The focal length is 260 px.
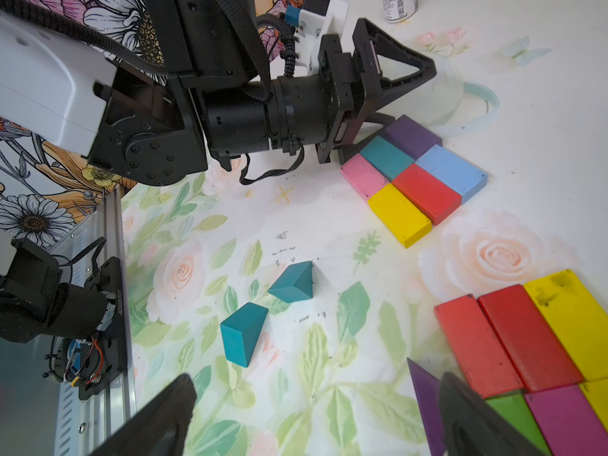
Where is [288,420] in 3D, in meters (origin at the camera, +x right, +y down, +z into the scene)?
(-0.013, 0.154, 0.215)

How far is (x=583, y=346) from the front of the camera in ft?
0.479

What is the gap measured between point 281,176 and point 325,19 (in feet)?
0.564

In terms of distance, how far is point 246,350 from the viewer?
248 millimetres

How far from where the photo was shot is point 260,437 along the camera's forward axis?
0.219 meters

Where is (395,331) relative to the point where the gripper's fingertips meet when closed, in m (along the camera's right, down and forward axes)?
(0.073, 0.027, 0.116)

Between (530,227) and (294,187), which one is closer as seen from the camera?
(530,227)

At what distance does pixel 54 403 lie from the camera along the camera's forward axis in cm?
35.5

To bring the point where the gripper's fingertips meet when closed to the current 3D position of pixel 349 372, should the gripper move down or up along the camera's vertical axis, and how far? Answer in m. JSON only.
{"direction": "down", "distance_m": 0.060}

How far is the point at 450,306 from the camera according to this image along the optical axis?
18.7 cm

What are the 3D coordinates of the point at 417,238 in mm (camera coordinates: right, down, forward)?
(106, 10, 234)

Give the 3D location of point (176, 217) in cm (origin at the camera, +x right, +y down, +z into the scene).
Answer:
(-20.9, -1.5, 43.1)

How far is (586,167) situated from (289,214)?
0.281 metres

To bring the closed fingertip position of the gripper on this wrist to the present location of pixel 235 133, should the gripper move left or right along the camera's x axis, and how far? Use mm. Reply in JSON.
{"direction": "left", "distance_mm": 65}

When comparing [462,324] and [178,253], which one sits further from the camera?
[178,253]

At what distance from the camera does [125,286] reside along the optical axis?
40.6 centimetres

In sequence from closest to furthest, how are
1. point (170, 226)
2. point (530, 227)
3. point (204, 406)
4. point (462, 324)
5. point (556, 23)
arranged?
point (462, 324) < point (530, 227) < point (204, 406) < point (556, 23) < point (170, 226)

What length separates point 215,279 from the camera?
12.93 inches

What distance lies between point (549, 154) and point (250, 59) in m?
0.265

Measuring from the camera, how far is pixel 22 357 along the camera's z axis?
0.436 metres

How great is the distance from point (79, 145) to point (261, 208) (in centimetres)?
19.3

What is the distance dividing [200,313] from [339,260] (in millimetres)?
183

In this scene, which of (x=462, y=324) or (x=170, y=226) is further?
(x=170, y=226)

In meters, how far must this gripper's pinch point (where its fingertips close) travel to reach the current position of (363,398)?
0.134

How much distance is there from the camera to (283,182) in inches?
13.95

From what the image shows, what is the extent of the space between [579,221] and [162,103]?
339mm

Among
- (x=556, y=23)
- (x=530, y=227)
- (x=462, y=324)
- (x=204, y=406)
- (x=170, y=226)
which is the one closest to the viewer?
(x=462, y=324)
